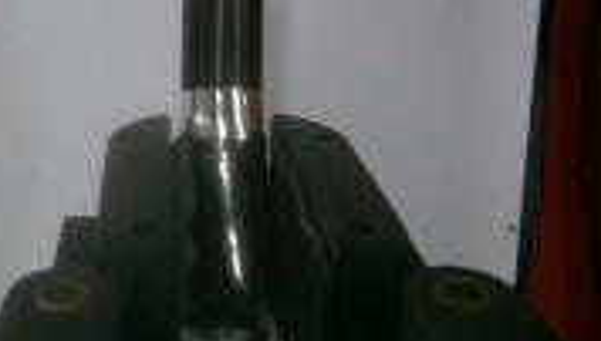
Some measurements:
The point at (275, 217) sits 3.7 in from the camera.
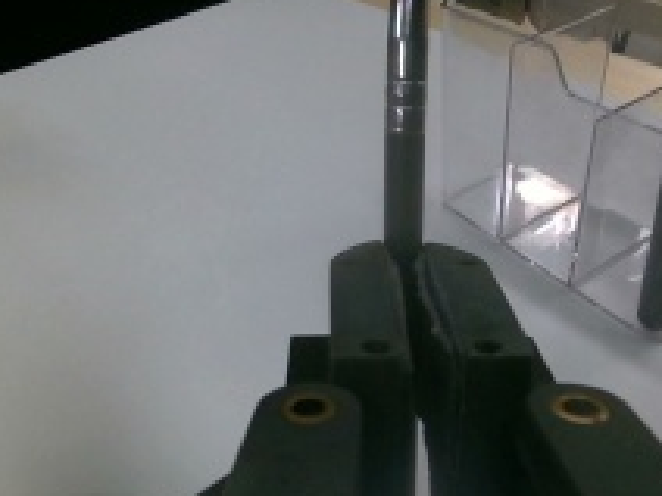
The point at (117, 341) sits 11.2 in from the camera.
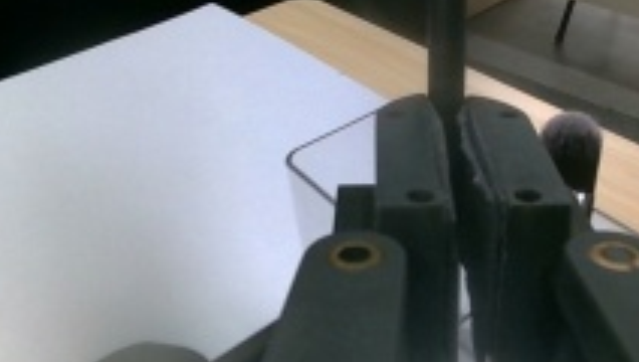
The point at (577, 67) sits 68.2 in from the camera.
